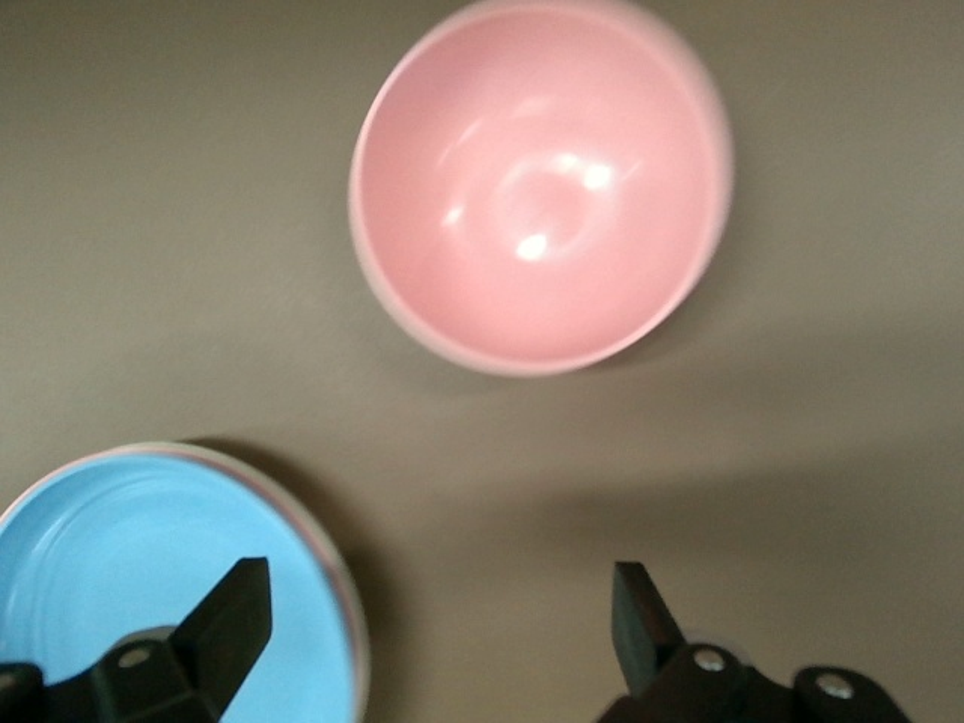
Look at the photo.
### Sideways move to line up with the small pink bowl near (544, 164), please. [meters] Reply in plain English.
For the fingers to line up with the small pink bowl near (544, 164), the hand should shift 0.037 m to the right.

### Which way, and how far, should the hand shift sideways to be centered on the sky-blue plate near (118, 543)? [meters] Reply in plain English.
For the fingers to line up with the sky-blue plate near (118, 543), the hand should shift 0.175 m to the left.

### Report the depth value at the small pink bowl near (544, 164). [meters] Reply in plain English.
The range from the camera to the small pink bowl near (544, 164) is 0.250 m.

